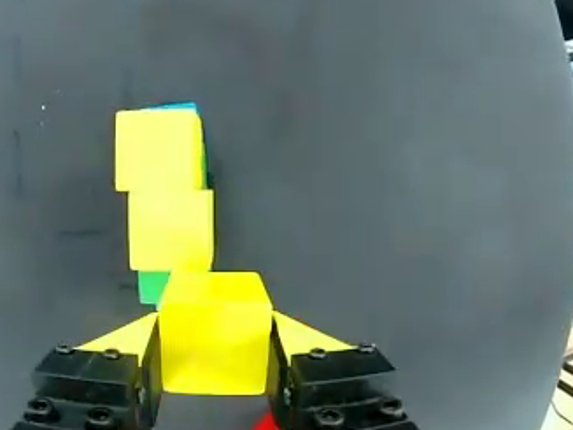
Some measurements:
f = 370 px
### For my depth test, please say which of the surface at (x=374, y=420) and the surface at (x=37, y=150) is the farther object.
The surface at (x=37, y=150).

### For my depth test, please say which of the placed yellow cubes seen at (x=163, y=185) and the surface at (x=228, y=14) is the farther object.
The surface at (x=228, y=14).

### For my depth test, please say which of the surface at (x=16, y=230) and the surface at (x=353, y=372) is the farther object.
The surface at (x=16, y=230).

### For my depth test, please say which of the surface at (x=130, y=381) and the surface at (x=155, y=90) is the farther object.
The surface at (x=155, y=90).

